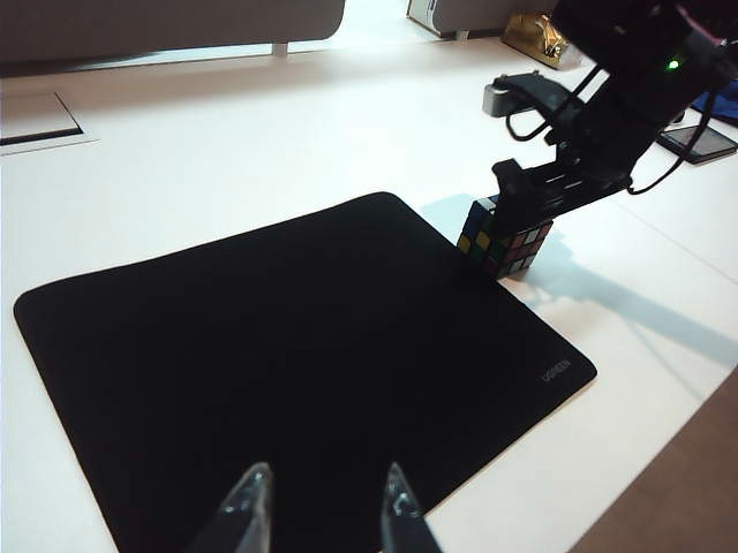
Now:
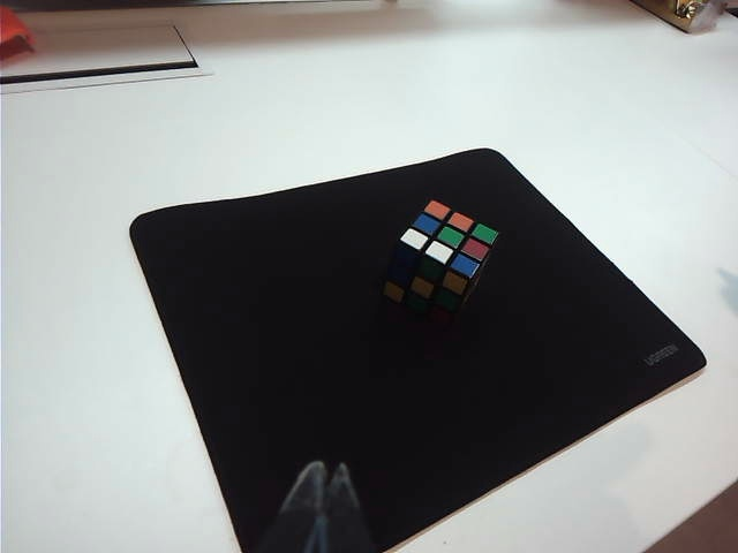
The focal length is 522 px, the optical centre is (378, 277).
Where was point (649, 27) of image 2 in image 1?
[523, 67]
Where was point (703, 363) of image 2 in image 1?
[595, 373]
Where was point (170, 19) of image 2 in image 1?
[52, 86]
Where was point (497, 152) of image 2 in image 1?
[394, 195]
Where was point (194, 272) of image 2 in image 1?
[87, 346]
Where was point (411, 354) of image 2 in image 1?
[320, 401]
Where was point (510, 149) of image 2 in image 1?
[404, 190]
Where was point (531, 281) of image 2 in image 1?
[432, 315]
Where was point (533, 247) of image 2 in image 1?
[432, 281]
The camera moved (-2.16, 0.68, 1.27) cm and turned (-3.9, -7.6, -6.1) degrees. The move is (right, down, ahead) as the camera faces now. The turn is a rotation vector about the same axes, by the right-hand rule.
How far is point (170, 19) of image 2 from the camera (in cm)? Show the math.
In image 1: (52, 86)
Lens distortion: small
With the camera's turn undone = (52, 86) rotated by (3.9, 7.6, 6.1) degrees = (156, 30)
Shift in x = 156 − 170 = -14 px
Pixels from centre = 156 − 378 = -222 px
Depth = (focal length × move right − pixels from centre × move ahead) / shift = (522 × (-2.16) − (-222) × 1.27) / (-14) = (-1127.52 − (-281.94)) / (-14) = -845.58 / (-14) = 60.4 cm
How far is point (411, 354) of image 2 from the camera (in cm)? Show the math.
In image 1: (320, 401)
Lens distortion: small
With the camera's turn undone = (320, 401) rotated by (3.9, 7.6, 6.1) degrees = (379, 360)
Shift in x = 379 − 411 = -32 px
Pixels from centre = 379 − 378 = 1 px
Depth = (focal length × move right − pixels from centre × move ahead) / shift = (522 × (-2.16) − 1 × 1.27) / (-32) = (-1127.52 − 1.27) / (-32) = -1128.79 / (-32) = 35.3 cm
